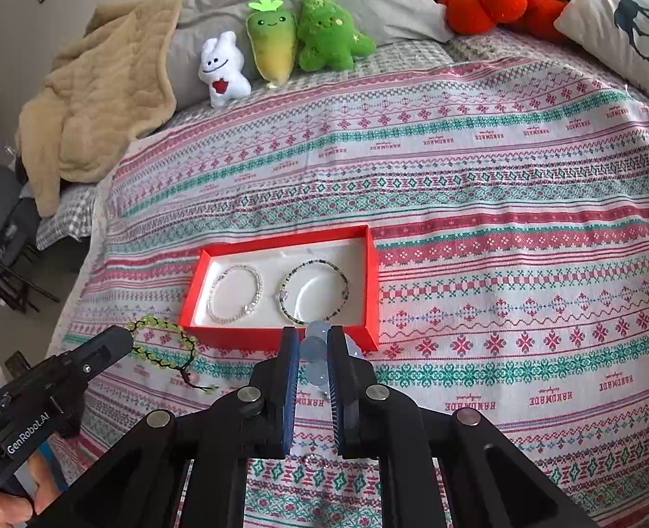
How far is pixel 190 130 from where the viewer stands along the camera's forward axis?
51.6 cm

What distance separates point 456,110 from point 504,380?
33.6cm

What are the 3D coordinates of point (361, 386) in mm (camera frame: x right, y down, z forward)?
(11, 35, 81)

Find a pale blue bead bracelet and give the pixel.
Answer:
[315, 347]

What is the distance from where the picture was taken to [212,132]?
1.605 ft

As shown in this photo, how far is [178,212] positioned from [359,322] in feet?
1.136

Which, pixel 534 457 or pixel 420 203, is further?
pixel 420 203

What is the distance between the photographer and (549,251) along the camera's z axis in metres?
0.224

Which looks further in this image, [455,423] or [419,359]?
[419,359]

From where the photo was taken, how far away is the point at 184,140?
51.3 centimetres

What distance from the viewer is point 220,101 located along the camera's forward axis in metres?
0.611

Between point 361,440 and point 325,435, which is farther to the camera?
point 325,435

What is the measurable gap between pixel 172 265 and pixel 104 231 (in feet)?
1.563

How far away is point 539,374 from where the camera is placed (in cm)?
18.1

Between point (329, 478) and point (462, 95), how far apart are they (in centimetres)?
48.1

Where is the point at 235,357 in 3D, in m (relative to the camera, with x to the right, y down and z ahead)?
(-0.090, 0.095, 0.281)

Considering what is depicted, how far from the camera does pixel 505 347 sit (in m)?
0.198

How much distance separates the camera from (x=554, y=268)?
8.47 inches

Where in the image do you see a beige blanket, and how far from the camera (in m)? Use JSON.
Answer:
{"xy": [96, 94], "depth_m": 0.663}
